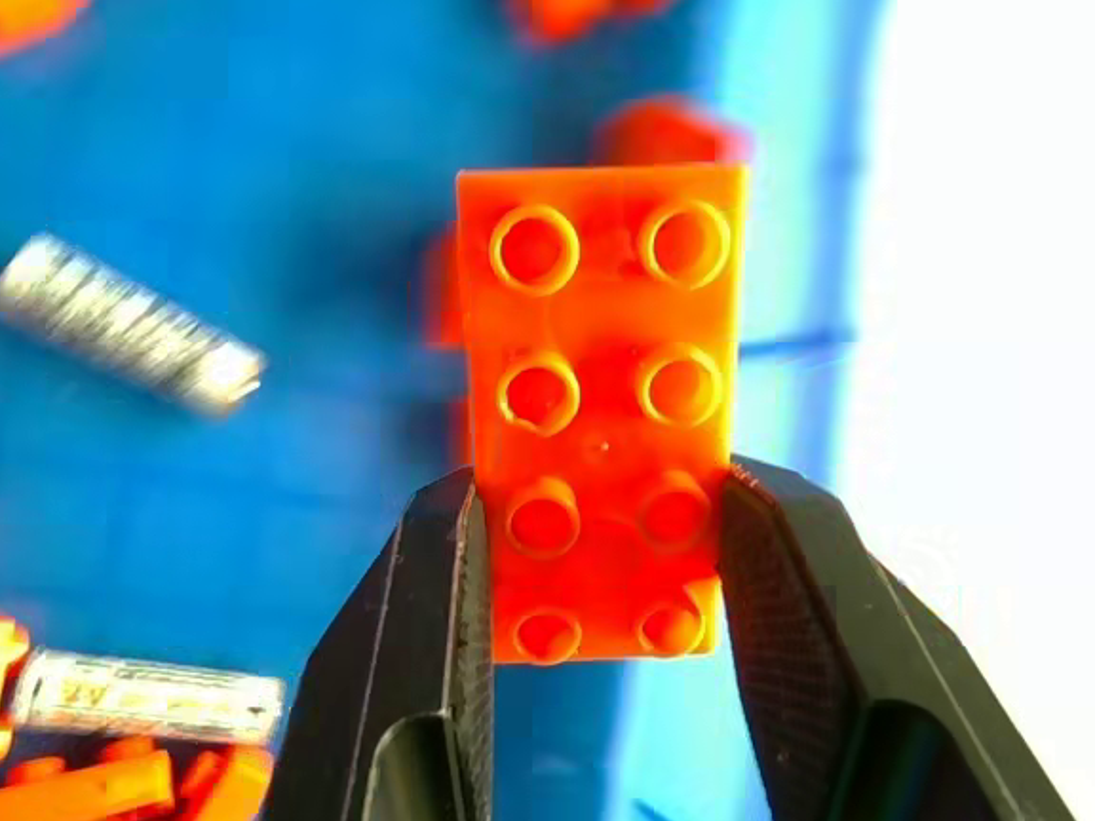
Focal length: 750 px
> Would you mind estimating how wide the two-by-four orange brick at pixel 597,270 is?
About 3.1 cm, judging by the image.
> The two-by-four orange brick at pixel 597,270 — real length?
Estimated 6.0 cm.
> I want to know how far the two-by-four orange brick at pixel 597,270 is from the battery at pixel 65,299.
approx 11.6 cm
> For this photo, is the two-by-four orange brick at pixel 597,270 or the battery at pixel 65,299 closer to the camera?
The two-by-four orange brick, it seems.
